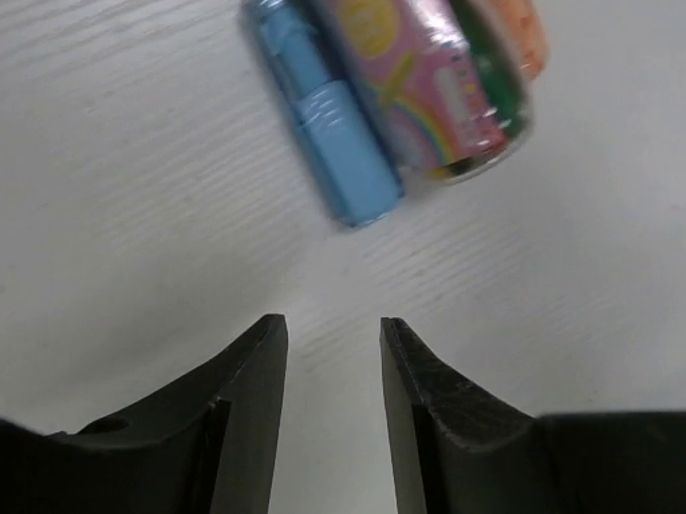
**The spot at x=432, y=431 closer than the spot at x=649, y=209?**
Yep.

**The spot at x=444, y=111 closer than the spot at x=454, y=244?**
Yep.

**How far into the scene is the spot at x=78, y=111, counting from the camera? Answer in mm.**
160

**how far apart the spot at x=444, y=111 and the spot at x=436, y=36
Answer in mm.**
21

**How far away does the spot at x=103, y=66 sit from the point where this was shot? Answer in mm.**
160

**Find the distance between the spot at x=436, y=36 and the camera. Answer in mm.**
150

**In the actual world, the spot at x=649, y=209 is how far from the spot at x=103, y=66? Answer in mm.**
235

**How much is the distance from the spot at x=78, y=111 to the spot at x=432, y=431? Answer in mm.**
146

